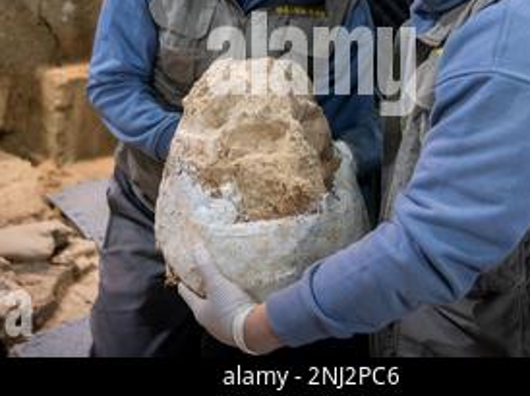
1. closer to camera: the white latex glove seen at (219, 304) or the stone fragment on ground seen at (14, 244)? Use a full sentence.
In the comparison between the white latex glove seen at (219, 304) and the stone fragment on ground seen at (14, 244), the closer to the camera is the white latex glove.
